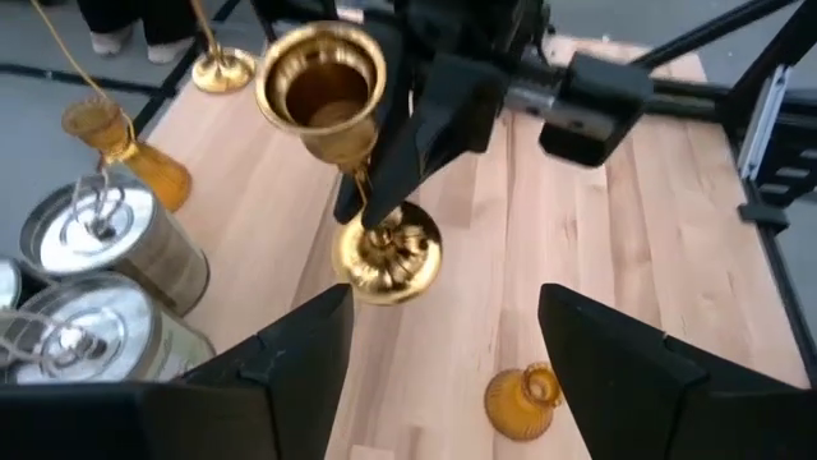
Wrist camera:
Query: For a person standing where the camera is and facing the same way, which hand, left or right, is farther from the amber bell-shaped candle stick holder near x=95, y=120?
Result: Right
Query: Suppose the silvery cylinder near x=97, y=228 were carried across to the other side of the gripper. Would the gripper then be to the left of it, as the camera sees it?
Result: Yes
